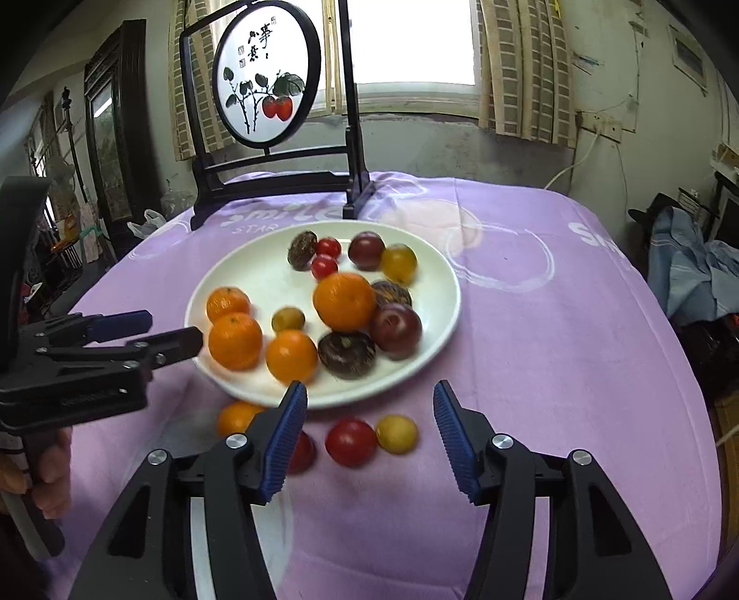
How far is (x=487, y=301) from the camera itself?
10.15 inches

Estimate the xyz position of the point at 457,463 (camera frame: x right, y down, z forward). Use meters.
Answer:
(0.027, 0.047, 0.078)

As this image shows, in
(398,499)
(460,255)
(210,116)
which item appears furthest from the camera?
(210,116)

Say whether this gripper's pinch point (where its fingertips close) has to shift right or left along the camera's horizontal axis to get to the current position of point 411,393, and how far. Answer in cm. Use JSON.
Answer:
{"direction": "right", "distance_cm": 2.8}

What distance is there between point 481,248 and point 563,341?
158 mm

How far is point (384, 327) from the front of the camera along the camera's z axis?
198mm

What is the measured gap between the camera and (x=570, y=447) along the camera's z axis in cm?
14.4

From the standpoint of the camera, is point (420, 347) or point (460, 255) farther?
point (460, 255)

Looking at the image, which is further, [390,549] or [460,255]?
[460,255]

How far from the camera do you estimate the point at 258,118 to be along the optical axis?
39.0 centimetres

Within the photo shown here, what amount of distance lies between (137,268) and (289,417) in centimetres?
48.5

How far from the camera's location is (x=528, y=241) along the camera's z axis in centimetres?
32.9

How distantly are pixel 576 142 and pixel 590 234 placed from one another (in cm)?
71.7

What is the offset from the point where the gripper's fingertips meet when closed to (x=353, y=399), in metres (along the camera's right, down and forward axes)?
(-0.011, 0.013, 0.033)

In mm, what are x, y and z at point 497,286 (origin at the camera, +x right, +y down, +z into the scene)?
(129, -28, 271)

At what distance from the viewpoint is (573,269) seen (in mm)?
280

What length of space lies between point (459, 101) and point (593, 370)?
976 millimetres

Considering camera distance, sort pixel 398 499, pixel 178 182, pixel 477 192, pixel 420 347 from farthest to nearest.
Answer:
pixel 178 182
pixel 477 192
pixel 420 347
pixel 398 499

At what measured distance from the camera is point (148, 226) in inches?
36.90

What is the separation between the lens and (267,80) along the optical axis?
325 mm

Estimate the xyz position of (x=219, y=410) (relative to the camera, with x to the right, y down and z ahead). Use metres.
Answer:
(-0.118, 0.075, 0.191)

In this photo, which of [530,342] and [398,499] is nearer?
[398,499]

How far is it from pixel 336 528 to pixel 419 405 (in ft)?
0.332

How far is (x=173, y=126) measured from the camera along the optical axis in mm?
807

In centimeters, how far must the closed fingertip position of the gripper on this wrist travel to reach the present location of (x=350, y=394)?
3.8

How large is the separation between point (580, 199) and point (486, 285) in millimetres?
963

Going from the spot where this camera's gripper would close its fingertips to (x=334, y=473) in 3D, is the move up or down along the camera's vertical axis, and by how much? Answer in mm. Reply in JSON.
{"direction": "down", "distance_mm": 63}
